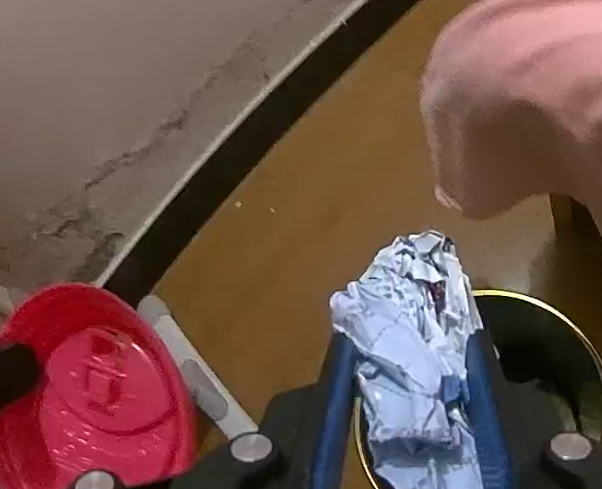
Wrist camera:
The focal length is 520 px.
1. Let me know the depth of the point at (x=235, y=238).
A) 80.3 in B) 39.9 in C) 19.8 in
B
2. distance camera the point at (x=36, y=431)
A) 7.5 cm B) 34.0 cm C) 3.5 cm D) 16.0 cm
D
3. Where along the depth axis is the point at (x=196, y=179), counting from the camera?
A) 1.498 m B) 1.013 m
B
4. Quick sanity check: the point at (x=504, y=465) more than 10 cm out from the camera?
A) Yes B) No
B
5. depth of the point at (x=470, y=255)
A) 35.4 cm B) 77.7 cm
B
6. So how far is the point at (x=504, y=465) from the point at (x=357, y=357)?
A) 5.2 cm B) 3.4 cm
A
